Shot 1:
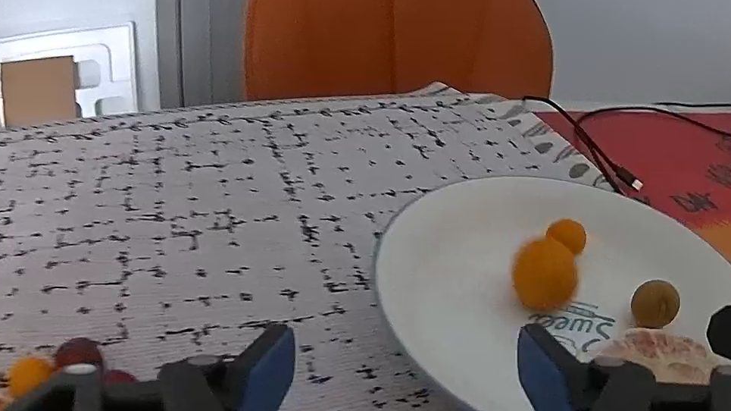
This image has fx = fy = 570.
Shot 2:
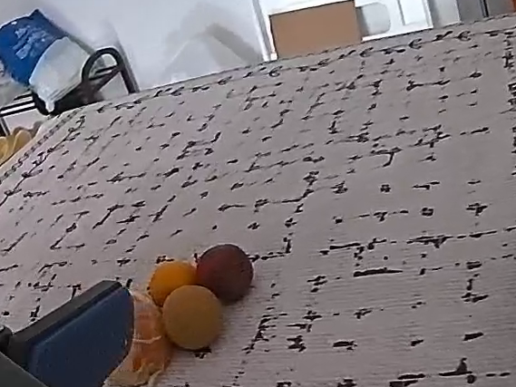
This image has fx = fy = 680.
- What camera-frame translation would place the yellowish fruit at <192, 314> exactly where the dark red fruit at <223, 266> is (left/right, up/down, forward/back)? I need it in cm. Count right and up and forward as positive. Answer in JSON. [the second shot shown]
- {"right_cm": 0.9, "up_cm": 1.6, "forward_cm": 2.2}
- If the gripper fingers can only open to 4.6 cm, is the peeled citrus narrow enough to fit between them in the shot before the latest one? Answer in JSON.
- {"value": true}
